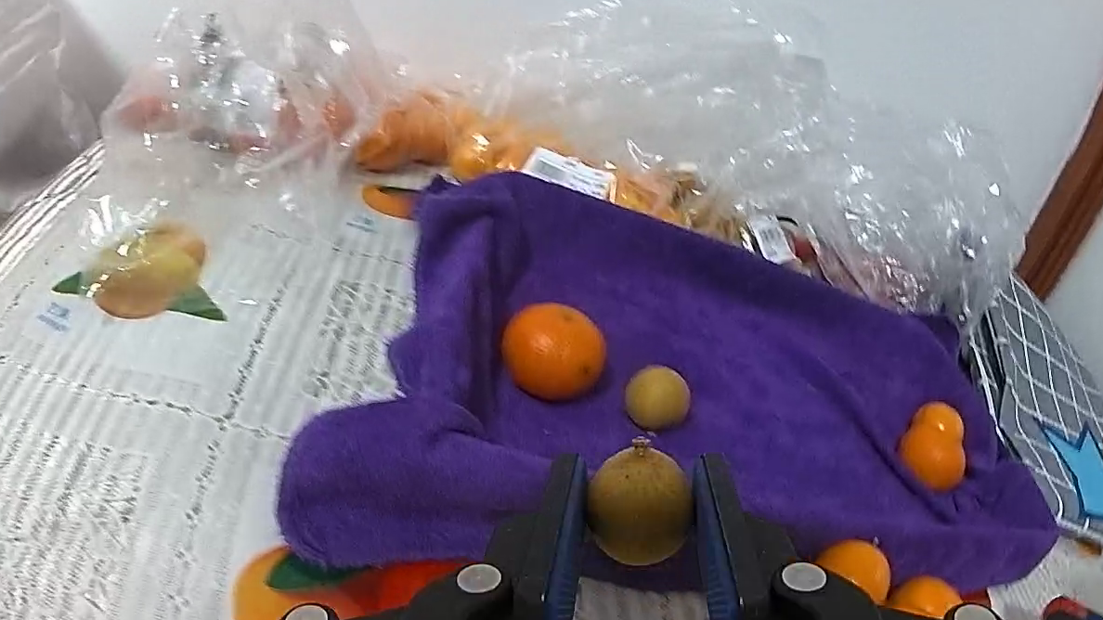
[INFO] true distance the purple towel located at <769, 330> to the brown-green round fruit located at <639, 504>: 254 mm.
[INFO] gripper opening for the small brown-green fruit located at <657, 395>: 28 mm.
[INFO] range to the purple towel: 351 mm.
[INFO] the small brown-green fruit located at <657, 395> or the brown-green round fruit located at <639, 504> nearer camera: The brown-green round fruit.
